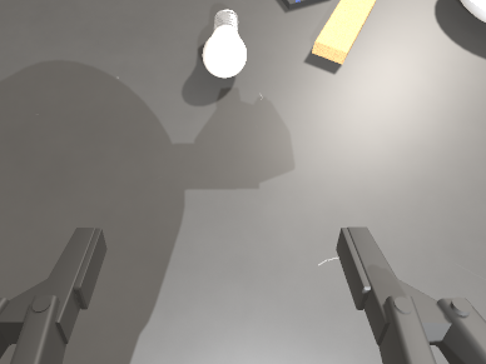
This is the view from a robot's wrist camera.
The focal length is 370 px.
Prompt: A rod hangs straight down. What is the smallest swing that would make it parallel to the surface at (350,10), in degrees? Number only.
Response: 90

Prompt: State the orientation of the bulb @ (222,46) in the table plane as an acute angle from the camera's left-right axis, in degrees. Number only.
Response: 89

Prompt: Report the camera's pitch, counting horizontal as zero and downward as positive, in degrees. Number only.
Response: 63

